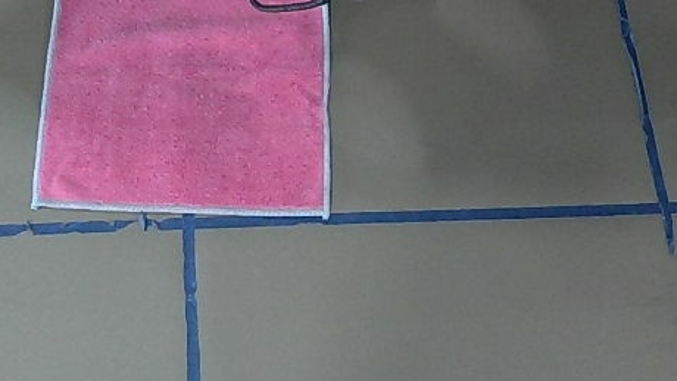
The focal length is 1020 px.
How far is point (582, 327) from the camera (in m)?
0.81
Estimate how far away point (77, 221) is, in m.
0.82
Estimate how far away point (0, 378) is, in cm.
77.6
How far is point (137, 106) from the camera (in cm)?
87.2
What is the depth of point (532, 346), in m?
0.81
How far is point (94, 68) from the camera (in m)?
0.89
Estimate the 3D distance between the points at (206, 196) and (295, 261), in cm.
9.0
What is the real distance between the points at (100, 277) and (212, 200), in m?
0.11
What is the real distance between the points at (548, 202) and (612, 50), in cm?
16.5
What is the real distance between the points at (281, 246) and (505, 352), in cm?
19.5
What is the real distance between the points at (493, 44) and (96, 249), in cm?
39.3
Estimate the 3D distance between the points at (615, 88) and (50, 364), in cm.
53.0
